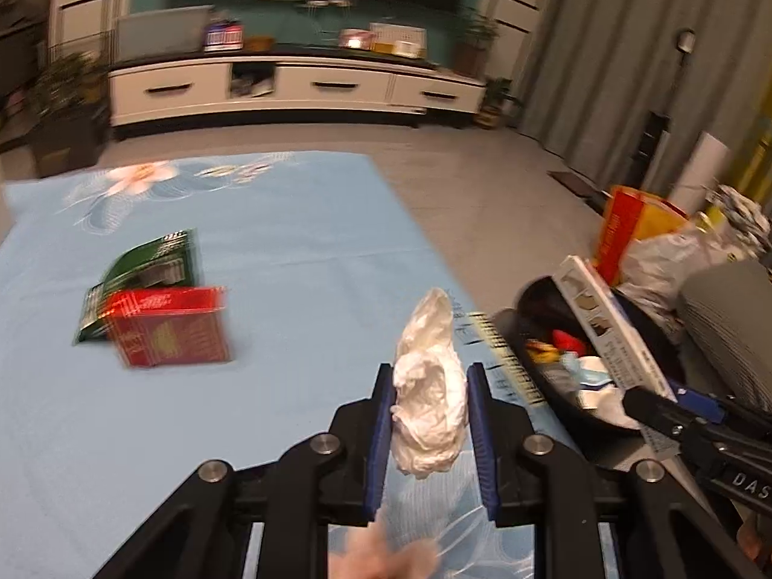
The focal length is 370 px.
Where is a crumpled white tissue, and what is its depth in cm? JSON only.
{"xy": [430, 408], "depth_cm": 10.7}
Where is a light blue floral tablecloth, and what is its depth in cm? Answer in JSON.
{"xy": [173, 438], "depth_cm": 18.4}
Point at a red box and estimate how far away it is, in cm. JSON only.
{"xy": [170, 326], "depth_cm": 19.7}
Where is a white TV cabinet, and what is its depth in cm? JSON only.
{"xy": [294, 88], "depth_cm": 153.1}
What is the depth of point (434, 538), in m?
0.188
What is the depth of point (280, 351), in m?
0.262
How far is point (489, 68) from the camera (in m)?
2.224
